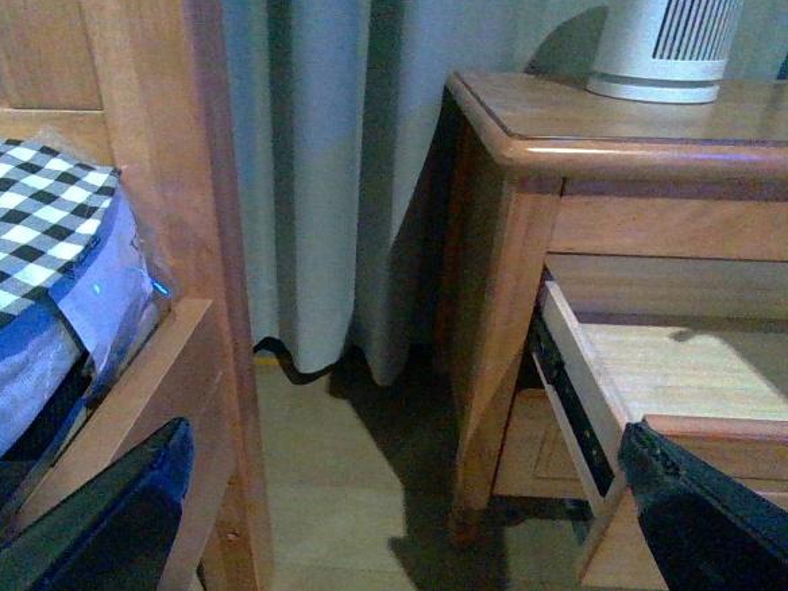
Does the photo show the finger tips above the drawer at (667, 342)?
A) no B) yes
A
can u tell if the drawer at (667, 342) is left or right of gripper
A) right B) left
A
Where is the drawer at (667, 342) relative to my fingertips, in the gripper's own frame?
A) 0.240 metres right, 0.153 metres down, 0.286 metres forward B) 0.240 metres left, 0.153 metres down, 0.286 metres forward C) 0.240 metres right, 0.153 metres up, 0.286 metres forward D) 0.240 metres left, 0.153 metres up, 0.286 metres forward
A
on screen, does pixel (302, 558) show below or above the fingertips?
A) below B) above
A
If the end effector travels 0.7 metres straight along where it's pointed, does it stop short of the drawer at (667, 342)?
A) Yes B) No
B
